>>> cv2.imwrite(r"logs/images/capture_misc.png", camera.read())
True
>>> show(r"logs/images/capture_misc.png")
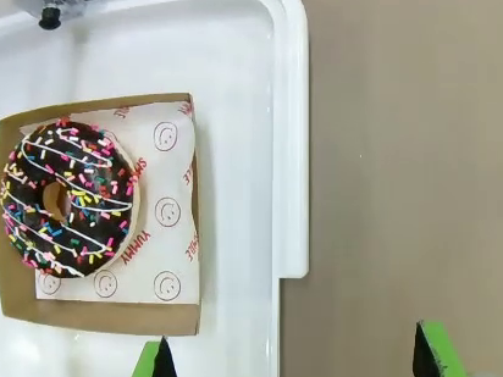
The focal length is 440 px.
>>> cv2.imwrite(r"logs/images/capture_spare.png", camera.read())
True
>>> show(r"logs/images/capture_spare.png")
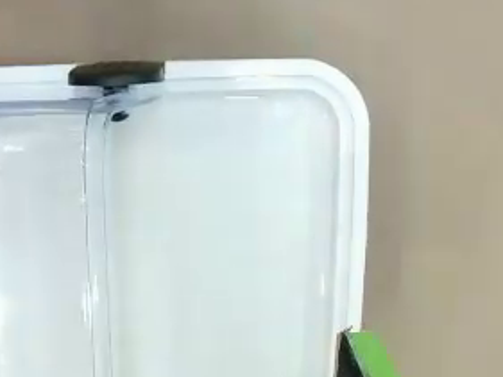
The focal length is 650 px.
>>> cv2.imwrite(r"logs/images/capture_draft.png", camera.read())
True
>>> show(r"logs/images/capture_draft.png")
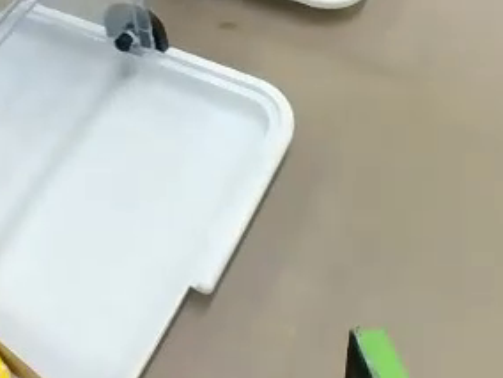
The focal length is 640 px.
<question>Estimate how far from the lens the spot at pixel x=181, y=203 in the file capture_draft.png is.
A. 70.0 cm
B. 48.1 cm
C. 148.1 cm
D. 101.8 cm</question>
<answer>B</answer>
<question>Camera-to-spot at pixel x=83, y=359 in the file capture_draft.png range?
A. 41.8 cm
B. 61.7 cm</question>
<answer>A</answer>
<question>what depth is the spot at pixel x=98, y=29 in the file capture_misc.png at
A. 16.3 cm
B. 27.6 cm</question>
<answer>B</answer>
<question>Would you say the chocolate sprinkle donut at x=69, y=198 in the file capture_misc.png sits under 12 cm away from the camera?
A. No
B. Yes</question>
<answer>A</answer>
